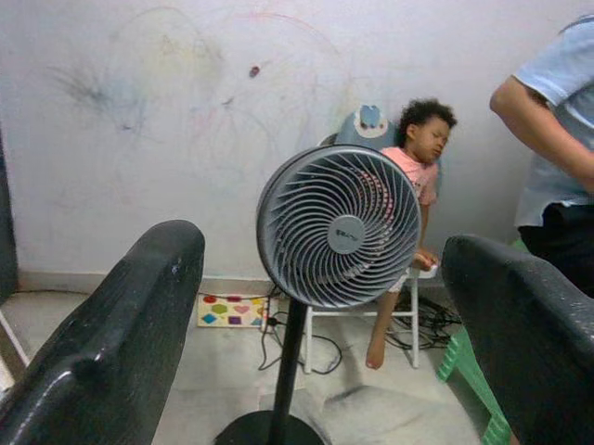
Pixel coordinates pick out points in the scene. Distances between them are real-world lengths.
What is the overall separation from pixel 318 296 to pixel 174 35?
37.92 inches

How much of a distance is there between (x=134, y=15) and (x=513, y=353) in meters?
1.312

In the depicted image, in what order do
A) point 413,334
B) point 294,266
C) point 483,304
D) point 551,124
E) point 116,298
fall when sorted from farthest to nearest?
point 413,334 → point 551,124 → point 294,266 → point 483,304 → point 116,298

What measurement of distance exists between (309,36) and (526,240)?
0.902 metres

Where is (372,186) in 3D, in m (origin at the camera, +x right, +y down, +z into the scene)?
(0.109, -0.057, 0.577)

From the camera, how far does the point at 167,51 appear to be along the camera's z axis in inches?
45.34

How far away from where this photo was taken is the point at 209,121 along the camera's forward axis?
126.0 centimetres

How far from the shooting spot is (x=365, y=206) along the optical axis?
580 millimetres

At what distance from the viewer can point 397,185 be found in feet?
1.924

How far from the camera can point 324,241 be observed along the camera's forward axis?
1.903 feet

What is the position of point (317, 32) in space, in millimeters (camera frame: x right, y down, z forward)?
(53, -625, 1229)

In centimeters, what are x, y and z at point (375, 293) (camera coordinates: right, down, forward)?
(12.1, 11.4, 61.8)

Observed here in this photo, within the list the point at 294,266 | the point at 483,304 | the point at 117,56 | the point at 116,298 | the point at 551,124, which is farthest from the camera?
the point at 117,56

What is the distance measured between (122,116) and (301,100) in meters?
0.585

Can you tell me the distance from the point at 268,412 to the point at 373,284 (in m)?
0.604

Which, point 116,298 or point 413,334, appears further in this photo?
point 413,334

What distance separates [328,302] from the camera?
0.610 metres

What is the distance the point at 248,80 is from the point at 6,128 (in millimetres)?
742

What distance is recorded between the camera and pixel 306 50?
124.4 cm

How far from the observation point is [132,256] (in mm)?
75

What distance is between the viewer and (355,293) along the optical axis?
0.614m

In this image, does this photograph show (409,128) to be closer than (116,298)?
No
